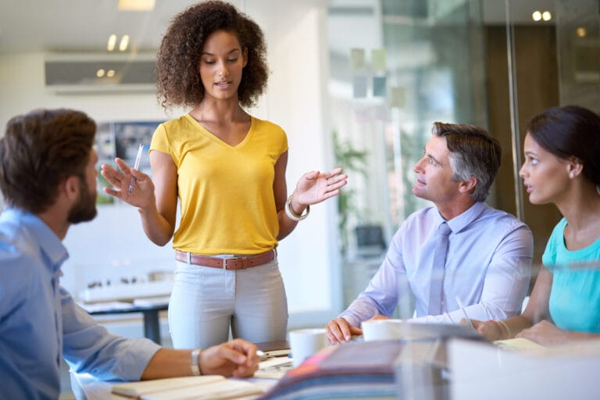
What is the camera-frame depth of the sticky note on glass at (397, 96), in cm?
608.6
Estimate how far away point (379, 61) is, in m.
6.086
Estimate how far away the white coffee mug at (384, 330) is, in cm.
137.3
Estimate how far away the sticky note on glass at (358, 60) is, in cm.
606.6
